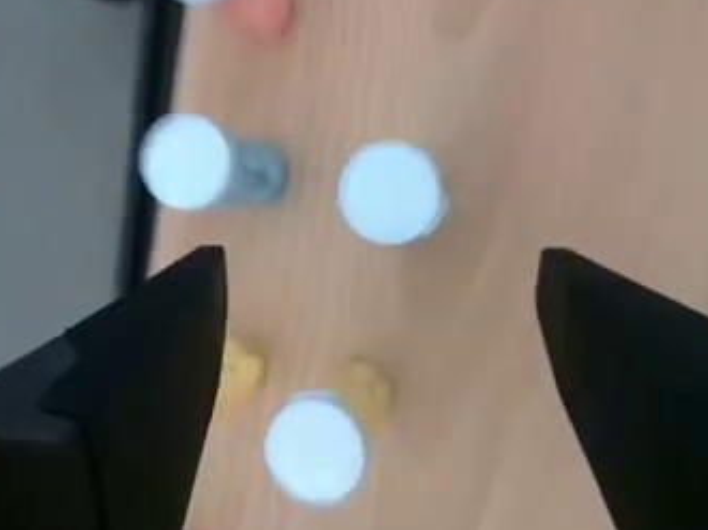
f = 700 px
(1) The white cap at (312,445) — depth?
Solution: 0.180 m
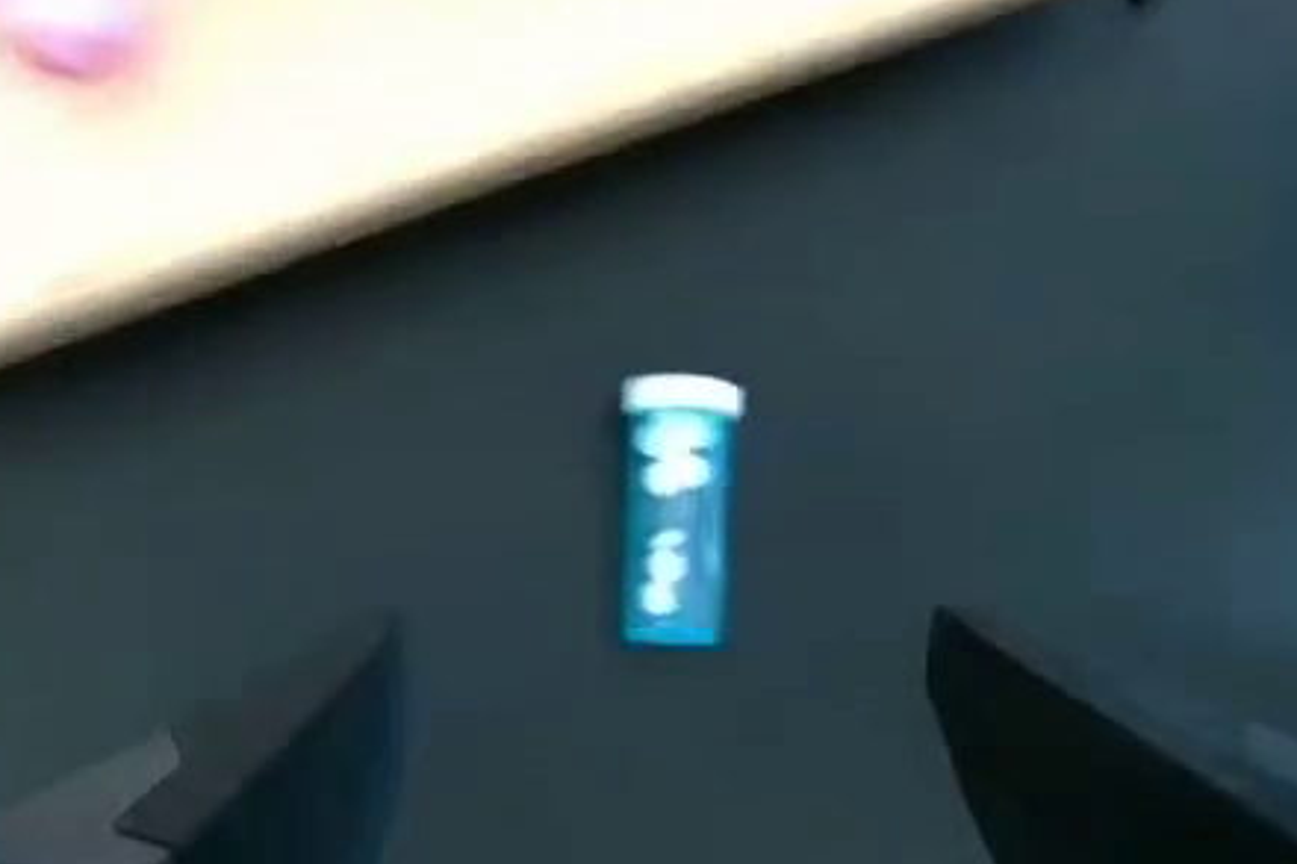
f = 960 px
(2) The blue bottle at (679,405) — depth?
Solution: 0.244 m
